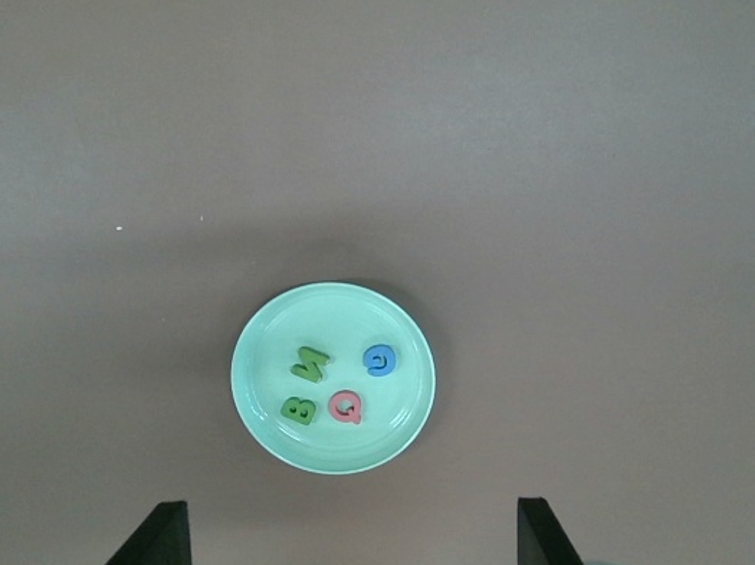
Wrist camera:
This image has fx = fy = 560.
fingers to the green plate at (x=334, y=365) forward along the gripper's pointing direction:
391 millimetres
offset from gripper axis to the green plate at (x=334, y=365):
Left 41 millimetres, then down 44 millimetres
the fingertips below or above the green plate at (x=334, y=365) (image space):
Below
